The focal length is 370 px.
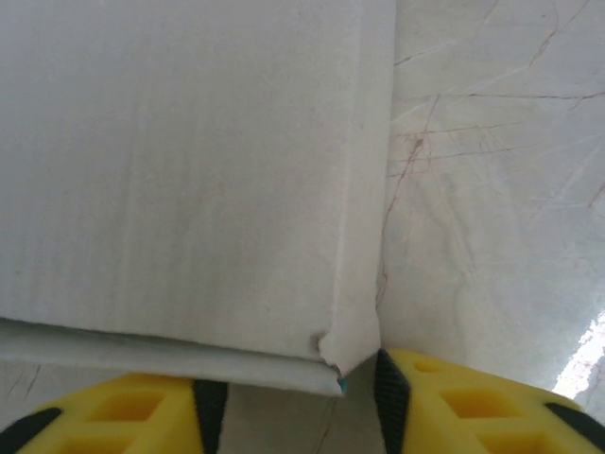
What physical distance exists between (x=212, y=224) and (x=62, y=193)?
0.037 meters

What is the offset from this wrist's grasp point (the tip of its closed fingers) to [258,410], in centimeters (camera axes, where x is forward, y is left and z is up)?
(0.4, 1.1, -1.2)

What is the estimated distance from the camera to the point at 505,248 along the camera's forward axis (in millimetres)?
92

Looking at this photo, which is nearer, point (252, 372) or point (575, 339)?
point (252, 372)

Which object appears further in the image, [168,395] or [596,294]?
[596,294]

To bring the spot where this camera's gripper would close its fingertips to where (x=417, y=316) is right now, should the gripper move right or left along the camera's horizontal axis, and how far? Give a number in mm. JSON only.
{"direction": "right", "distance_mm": 30}

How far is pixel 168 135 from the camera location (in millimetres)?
74

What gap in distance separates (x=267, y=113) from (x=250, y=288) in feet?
0.111

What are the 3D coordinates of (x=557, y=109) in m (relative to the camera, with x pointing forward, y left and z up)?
(0.094, -0.067, 0.030)

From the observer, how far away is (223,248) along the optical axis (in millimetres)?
68

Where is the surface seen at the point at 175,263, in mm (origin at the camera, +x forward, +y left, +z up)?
(72, 24, -7)

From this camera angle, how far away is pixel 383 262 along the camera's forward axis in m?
0.096

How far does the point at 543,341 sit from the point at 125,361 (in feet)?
0.312

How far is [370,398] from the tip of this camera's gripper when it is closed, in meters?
0.019

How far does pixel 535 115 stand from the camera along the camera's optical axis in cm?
9.4

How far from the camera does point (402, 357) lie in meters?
0.081

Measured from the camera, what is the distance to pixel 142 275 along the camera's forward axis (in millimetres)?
73

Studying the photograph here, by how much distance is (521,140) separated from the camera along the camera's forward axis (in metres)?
0.094

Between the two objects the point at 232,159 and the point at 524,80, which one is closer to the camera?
the point at 232,159

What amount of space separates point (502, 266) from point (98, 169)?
0.321ft

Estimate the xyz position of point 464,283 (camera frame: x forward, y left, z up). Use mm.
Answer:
(93, -42, -14)

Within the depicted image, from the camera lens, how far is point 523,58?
96 mm

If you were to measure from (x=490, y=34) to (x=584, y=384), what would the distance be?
0.091 meters

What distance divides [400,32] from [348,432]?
10.7cm
